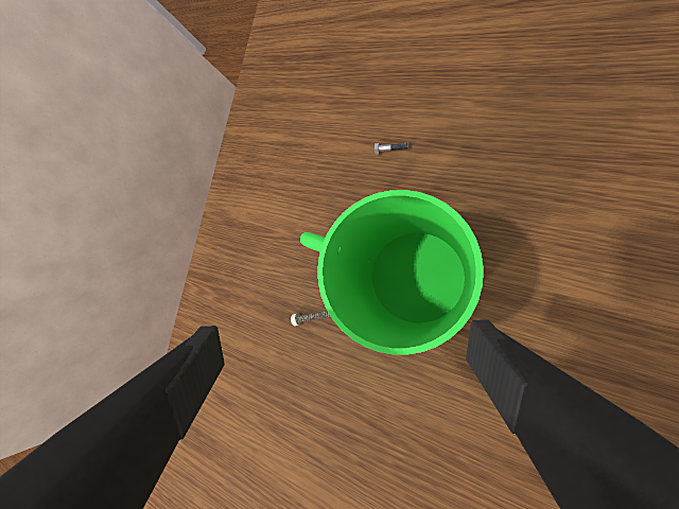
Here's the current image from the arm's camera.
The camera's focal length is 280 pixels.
A straight line from the spot at pixel (430,386) to the mug at (399,271) would be 0.096 m long.
The distance from the camera to the mug at (399,271) is 0.247 m.
The bolt at (299,318) lies at roughly 0.272 m from the camera.
The spot at pixel (135,197) appears at a camera distance of 0.520 m.
The distance between the lens and the spot at pixel (191,310) is 0.333 m.
The spot at pixel (430,386) has a depth from the camera of 0.231 m.
